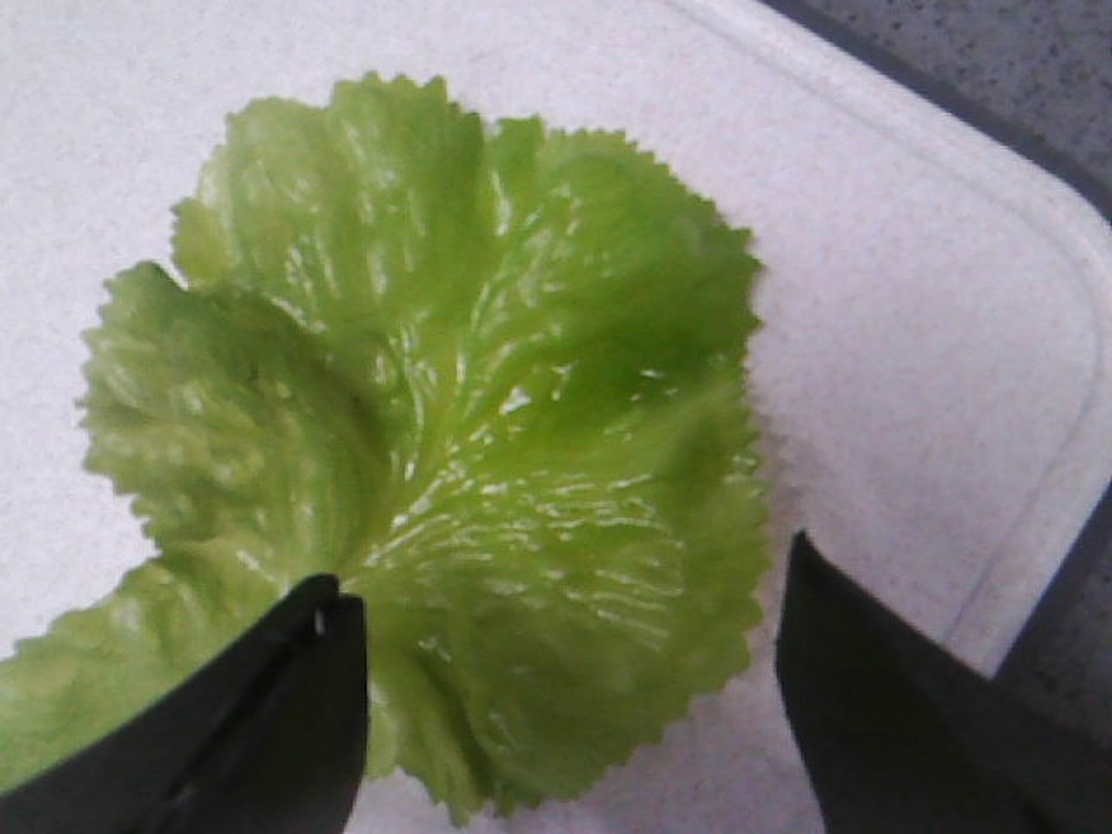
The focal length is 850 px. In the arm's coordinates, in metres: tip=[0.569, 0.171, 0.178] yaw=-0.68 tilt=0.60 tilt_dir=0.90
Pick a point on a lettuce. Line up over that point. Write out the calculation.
Lettuce: at (435, 374)
Going straight down, the gripper lands at: (574, 628)
Offset right in the image ≈ -0.023 m
Offset up in the image ≈ 0.044 m
Image right, in the arm's axes = (cos(yaw), sin(yaw)) = (cos(-0.68), sin(-0.68)) = (0.778, -0.629)
Image up, in the arm's axes = (-sin(yaw), cos(yaw)) = (0.629, 0.778)
Move = offset right * image right + offset up * image up = -0.023 * (0.778, -0.629) + 0.044 * (0.629, 0.778) = (0.010, 0.049) m
Goal = tip + move = (0.569, 0.171) + (0.010, 0.049) = (0.579, 0.220) m
Distance to move = sqrt(0.010^2 + 0.049^2) = 0.050 m
Already lined up (within 0.02 m)? 0.050 >= 0.02, so no
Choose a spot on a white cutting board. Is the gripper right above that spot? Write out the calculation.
White cutting board: at (932, 357)
Going straight down, the gripper lands at: (574, 628)
Offset right in the image ≈ 0.068 m
Offset up in the image ≈ 0.048 m
Image right, in the arm's axes = (cos(yaw), sin(yaw)) = (cos(-0.68), sin(-0.68)) = (0.778, -0.629)
Image up, in the arm's axes = (-sin(yaw), cos(yaw)) = (0.629, 0.778)
Move = offset right * image right + offset up * image up = 0.068 * (0.778, -0.629) + 0.048 * (0.629, 0.778) = (0.083, -0.005) m
Goal = tip + move = (0.569, 0.171) + (0.083, -0.005) = (0.652, 0.166) m
Distance to move = sqrt(0.083^2 + (-0.005)^2) = 0.083 m
Lined up (within 0.02 m)? 0.083 >= 0.02, so no
